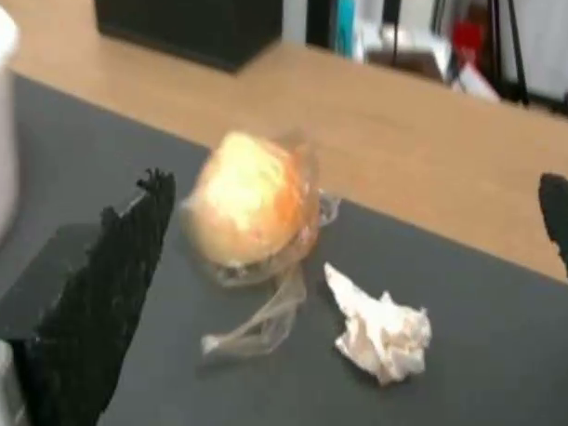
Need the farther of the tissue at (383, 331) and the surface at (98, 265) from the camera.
tissue at (383, 331)
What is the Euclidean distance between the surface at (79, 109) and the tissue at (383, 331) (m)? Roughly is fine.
0.35
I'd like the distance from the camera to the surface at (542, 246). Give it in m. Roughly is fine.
0.32
